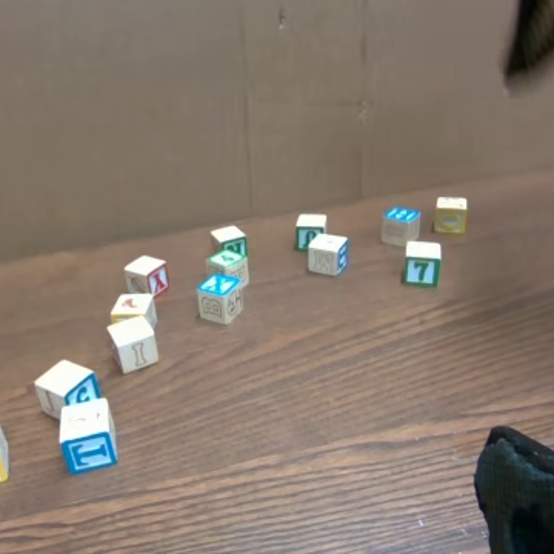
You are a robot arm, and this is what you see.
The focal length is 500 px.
Prompt: Quick one: is the white cube at [134, 339] leftward of the tool tip? Reply YES or NO.
Response: YES.

Prompt: Teleop check — nudging the hand 590 mm forward, would it still be short of the white cube at [134, 339]? Reply YES or NO.
Response: NO.

